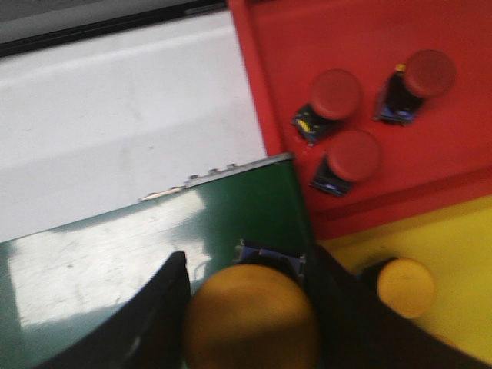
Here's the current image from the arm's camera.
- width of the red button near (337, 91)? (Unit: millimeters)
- 35 mm
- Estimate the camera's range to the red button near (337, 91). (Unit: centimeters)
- 27.0 cm
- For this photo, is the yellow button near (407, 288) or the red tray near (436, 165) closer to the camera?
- The yellow button
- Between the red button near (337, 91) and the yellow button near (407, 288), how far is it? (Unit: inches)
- 5.5 in
